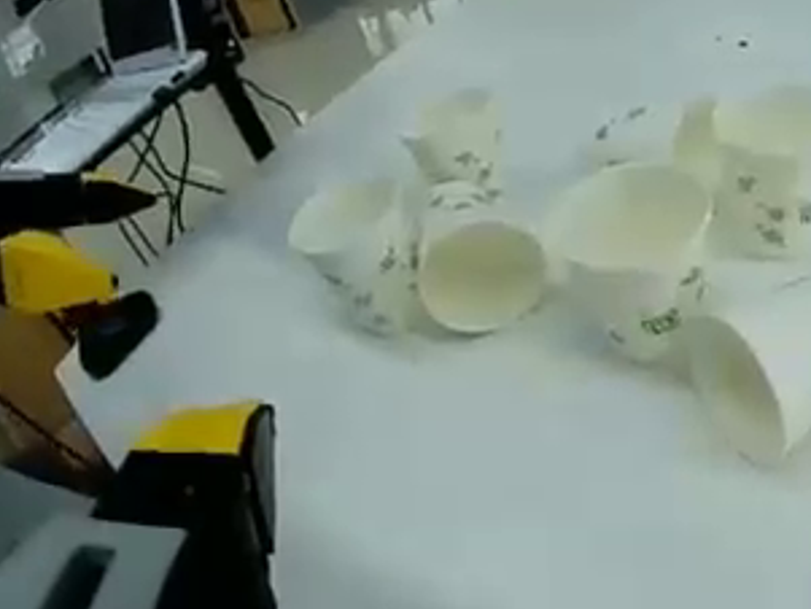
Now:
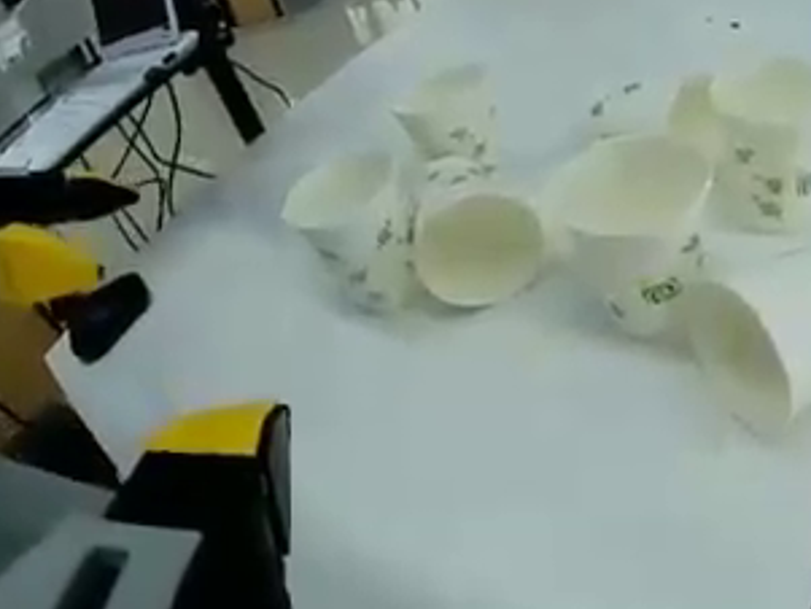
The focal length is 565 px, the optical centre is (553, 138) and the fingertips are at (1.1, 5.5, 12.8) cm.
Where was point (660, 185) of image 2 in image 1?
[661, 216]
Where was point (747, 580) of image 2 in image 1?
[744, 599]
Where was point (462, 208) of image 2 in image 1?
[465, 235]
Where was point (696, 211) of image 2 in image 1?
[697, 243]
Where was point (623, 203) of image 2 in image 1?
[624, 234]
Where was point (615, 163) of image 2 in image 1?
[618, 191]
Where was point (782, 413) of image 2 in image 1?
[777, 446]
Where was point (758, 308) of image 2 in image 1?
[754, 345]
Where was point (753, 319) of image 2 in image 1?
[749, 355]
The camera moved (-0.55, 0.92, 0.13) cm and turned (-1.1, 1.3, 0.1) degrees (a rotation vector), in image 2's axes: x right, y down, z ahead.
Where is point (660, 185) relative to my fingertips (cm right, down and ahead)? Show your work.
Same point in image 1: (661, 216)
Lens distortion: small
With the camera's turn undone = (661, 216) rotated by (1.1, -1.3, -0.1) degrees = (648, 205)
Shift in y = 205 − 185 = 20 px
Pixels from centre = 205 − 138 = 67 px
Depth = (focal length × move down − pixels from centre × move ahead) ÷ shift = (565 × 0.92 − 67 × 0.13) ÷ 20 = (519.8 − 8.71) ÷ 20 = 511.09 ÷ 20 = 25.6 cm
Right of the camera = (x − centre x) × depth ÷ focal length = (660 − 553) × 25.6 ÷ 565 = 4.8 cm
Down from the camera = (y − centre y) × depth ÷ focal length = (185 − 138) × 25.6 ÷ 565 = 2.1 cm
From the fingertips = (right, down, depth) − fingertips = (4.8, 2.1, 25.6) − (1.1, 5.5, 12.8) = (3.7, -3.4, 12.8) cm
Between the fingers? no
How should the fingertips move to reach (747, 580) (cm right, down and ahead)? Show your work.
Same point in image 1: (744, 599)
Lens distortion: too large to triangulate
Estimated depth ≈ 15.7 cm
Right of the camera ≈ 7.4 cm
Down from the camera ≈ 16.9 cm
From the fingertips = (right, down, depth) − fingertips = (7.4, 16.9, 15.7) − (1.1, 5.5, 12.8) = (6.3, 11.4, 2.9) cm
Between the fingers? no
